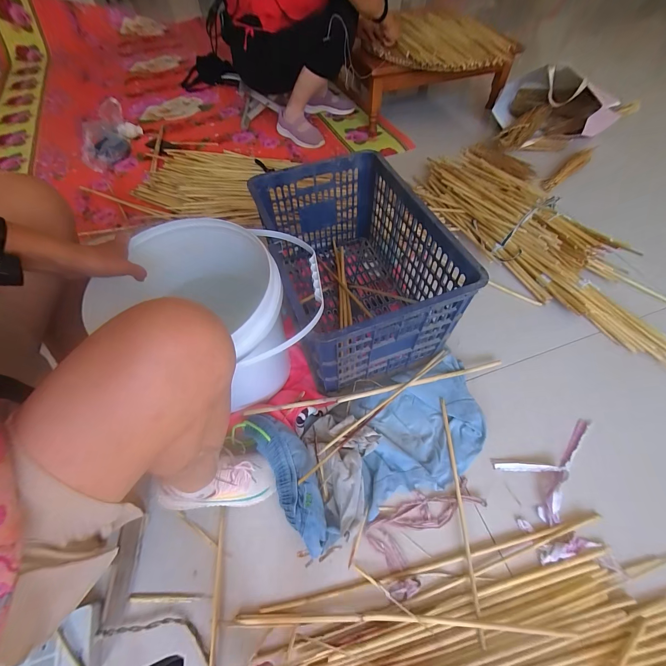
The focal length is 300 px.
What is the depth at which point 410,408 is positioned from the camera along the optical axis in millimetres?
708

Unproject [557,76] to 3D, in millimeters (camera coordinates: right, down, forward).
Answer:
(858, -978, 1156)

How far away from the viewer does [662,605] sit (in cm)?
51.0

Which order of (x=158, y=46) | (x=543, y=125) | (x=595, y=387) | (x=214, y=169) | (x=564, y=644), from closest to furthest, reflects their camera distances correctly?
(x=564, y=644) < (x=595, y=387) < (x=214, y=169) < (x=543, y=125) < (x=158, y=46)

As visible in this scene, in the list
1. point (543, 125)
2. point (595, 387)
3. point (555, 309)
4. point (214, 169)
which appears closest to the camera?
point (595, 387)

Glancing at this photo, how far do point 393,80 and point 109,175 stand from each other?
1227 millimetres

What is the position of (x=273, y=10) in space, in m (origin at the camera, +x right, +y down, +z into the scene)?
(-0.192, -1.053, 0.988)

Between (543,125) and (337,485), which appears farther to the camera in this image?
(543,125)

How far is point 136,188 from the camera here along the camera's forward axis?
1.165m

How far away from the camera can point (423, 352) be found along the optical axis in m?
0.714

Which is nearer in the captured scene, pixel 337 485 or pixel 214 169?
pixel 337 485

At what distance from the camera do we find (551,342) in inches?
30.92

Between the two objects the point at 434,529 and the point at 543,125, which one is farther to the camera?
the point at 543,125

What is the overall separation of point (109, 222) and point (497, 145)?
4.912 ft

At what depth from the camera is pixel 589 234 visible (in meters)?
0.840

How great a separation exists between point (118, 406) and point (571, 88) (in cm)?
173.8

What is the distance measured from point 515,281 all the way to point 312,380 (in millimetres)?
655

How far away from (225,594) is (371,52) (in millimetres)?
1752

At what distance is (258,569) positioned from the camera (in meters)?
0.559

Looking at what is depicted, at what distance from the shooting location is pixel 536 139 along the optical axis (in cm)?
127.8

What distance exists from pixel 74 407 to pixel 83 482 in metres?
0.062

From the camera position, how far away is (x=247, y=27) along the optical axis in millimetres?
1027

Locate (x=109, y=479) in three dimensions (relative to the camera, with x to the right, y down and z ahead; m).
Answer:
(-0.182, 0.120, 0.247)
